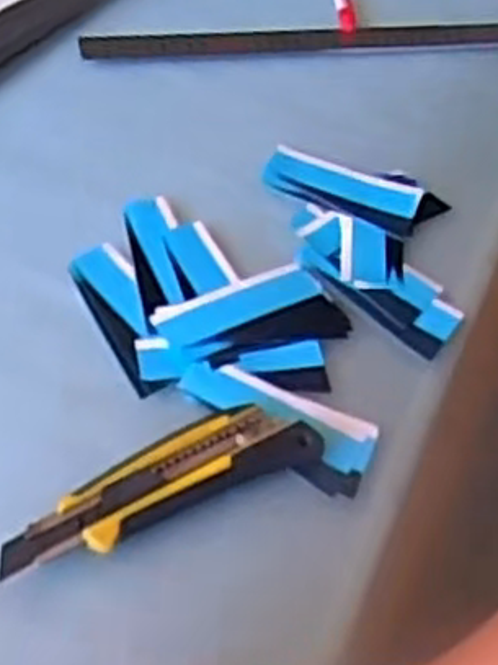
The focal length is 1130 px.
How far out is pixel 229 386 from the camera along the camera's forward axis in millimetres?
607

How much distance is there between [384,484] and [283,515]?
59 millimetres

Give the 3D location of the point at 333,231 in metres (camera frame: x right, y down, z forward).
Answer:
(0.052, -0.062, 0.688)

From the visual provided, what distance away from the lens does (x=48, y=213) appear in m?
0.683

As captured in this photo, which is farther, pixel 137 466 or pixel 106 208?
pixel 106 208

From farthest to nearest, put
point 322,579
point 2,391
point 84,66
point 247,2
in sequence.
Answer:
point 247,2
point 84,66
point 2,391
point 322,579

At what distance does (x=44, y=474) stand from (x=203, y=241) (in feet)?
0.567

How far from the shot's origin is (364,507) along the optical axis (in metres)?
0.578

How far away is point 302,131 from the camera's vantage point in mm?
752

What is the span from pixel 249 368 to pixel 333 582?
0.124m

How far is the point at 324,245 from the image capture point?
0.681 metres

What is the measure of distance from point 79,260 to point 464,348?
0.747 ft

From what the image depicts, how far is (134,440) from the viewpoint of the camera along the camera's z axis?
58.5 cm

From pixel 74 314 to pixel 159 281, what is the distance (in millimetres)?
52

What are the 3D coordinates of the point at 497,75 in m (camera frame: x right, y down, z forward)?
(0.186, -0.191, 0.830)

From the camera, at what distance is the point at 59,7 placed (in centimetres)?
79.9

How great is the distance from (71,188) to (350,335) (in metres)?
0.198

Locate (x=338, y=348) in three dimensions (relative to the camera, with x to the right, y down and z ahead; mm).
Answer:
(50, 9, 635)

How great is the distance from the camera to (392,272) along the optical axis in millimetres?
678

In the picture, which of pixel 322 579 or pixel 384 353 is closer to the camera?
pixel 322 579

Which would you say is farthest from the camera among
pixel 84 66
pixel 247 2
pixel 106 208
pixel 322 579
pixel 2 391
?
pixel 247 2

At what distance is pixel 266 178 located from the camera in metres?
0.712
